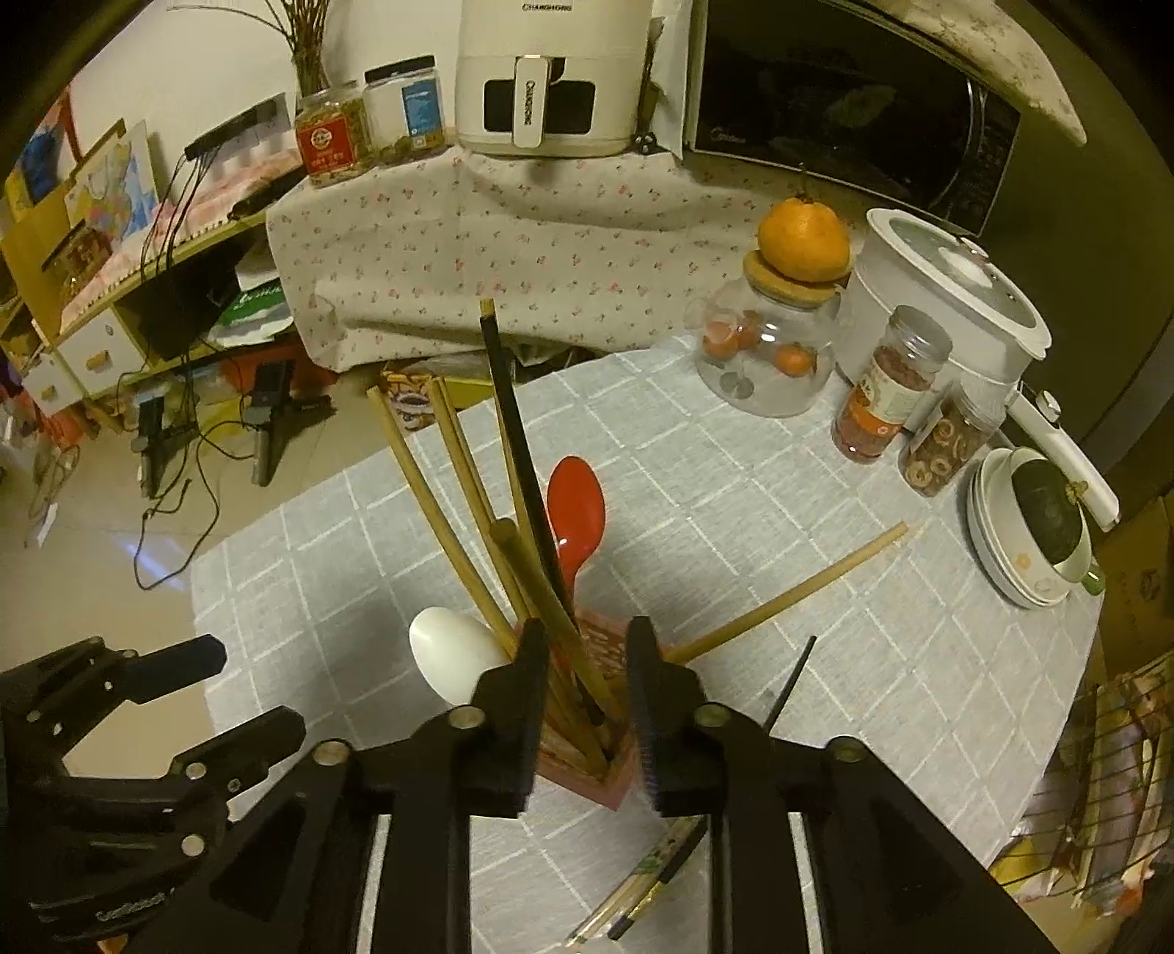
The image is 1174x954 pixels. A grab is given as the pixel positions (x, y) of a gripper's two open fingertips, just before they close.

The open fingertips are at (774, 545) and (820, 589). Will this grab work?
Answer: No

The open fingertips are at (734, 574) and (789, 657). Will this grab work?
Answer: Yes

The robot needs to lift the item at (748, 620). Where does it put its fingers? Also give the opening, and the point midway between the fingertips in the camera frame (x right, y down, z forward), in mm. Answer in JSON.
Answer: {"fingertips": [[763, 583], [791, 629]], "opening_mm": 32, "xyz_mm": [106, 51, 238]}

